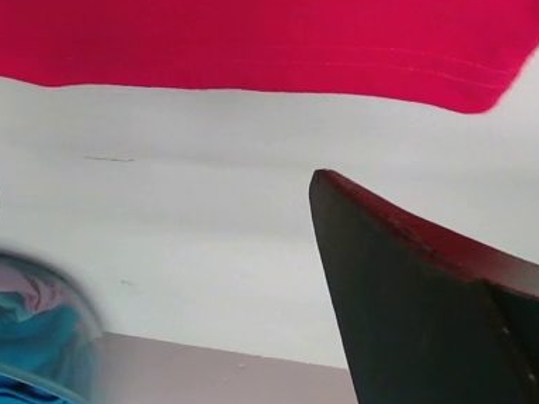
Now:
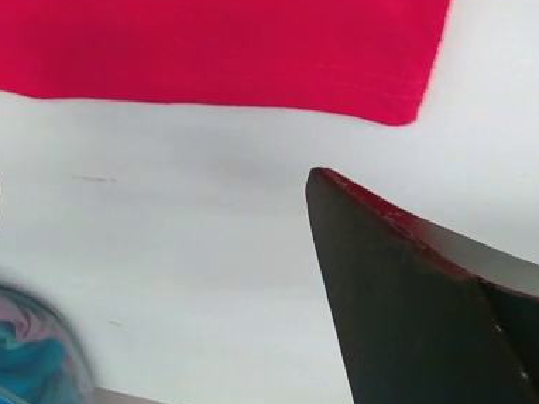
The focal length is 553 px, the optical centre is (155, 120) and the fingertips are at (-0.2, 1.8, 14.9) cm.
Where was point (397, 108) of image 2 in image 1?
[477, 96]
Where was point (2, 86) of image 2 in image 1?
out of view
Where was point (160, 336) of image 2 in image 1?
[174, 292]
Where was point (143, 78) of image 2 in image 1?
[173, 62]
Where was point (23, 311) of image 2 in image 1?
[31, 281]
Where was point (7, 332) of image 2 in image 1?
[16, 304]
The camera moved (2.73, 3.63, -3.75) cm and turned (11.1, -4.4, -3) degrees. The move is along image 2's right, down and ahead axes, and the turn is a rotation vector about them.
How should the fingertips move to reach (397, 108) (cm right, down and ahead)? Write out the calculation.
Match in image 1: (477, 96)
Lens distortion: small
Corrected for the turn = (477, 96) rotated by (-11.1, 4.4, 3) degrees = (540, 225)
Disparity in x = 540 - 397 = 143 px
Pixels from centre = 540 - 155 = 385 px
Depth = (focal length * move right - pixels from centre * move ahead) / disparity = (553 * 2.73 - 385 * (-3.75)) / 143 = (1509.69 - (-1443.75)) / 143 = 2953.44 / 143 = 20.7 cm
Right of the camera = (x - centre x) * depth / focal length = (397 - 155) * 20.7 / 553 = 9.1 cm
Down from the camera = (y - centre y) * depth / focal length = (108 - 120) * 20.7 / 553 = -0.4 cm
Offset = (right, down, depth) - fingertips = (9.1, -0.4, 20.7) - (-0.2, 1.8, 14.9) = (9.3, -2.2, 5.8) cm
Between the fingers? no
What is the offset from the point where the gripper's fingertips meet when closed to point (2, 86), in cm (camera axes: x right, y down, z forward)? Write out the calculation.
Match in image 1: out of view, so can't triangulate
Estimated depth ~ 25.7 cm
Right of the camera = (x - centre x) * depth / focal length = (2 - 155) * 25.7 / 553 = -7.1 cm
Down from the camera = (y - centre y) * depth / focal length = (86 - 120) * 25.7 / 553 = -1.6 cm
Offset = (right, down, depth) - fingertips = (-7.1, -1.6, 25.7) - (-0.2, 1.8, 14.9) = (-6.9, -3.4, 10.8) cm
Between the fingers? no
